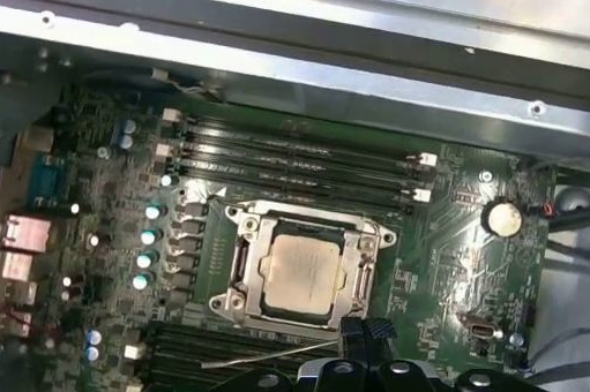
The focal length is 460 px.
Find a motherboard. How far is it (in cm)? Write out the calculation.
Position in the image: (189, 232)
Edge pixels: (4, 256), (536, 294)
Size in the image = sqrt((536 - 4)**2 + (294 - 256)**2) = 533 px
Physical size ~ 30.6 cm
Depth = focal length * physical size / size in the image = 460 * 30.6 / 533 = 26.4 cm
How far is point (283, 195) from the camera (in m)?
0.277
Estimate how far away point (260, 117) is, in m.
0.278
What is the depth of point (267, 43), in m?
0.128
